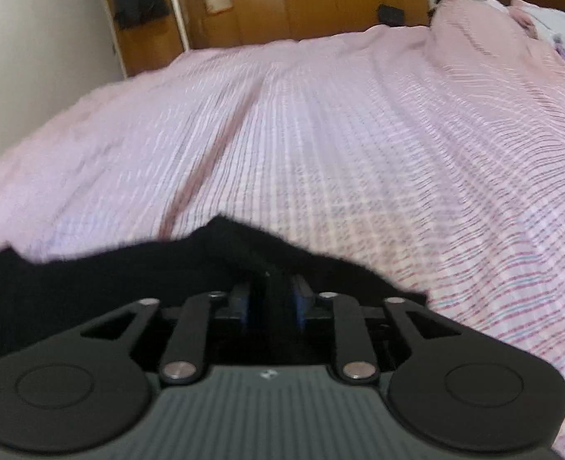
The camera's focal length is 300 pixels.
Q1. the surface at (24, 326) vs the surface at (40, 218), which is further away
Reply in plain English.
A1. Given the surface at (24, 326) and the surface at (40, 218), the farther one from the lens is the surface at (40, 218).

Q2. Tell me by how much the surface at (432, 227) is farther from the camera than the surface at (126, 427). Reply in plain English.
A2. From the viewpoint, the surface at (432, 227) is farther than the surface at (126, 427) by approximately 13.7 centimetres.

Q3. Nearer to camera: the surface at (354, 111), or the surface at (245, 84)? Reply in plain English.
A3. In this photo, of the surface at (354, 111) and the surface at (245, 84), the one closer to the camera is the surface at (354, 111).

